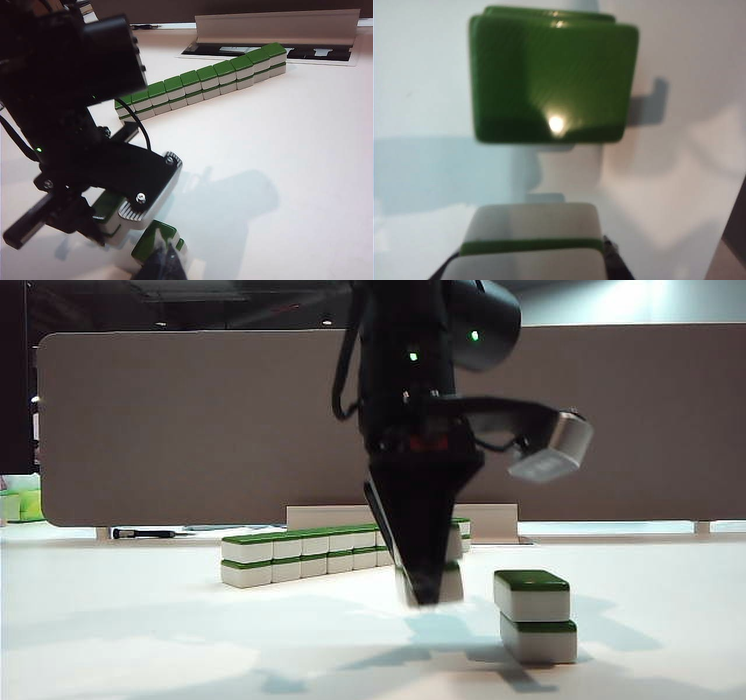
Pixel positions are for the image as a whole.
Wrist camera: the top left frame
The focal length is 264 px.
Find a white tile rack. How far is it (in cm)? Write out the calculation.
Pixel: (273, 26)
Edges: (196, 27), (356, 27)
Size in pixels = 356 - 196 = 160 px
Physical size: about 35.8 cm
Distance from the camera = focal length * physical size / size in pixels = 264 * 35.8 / 160 = 59.1 cm
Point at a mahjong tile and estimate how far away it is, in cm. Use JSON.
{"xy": [107, 212], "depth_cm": 26.5}
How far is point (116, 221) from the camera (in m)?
0.273
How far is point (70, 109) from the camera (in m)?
0.213
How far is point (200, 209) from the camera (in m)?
0.340
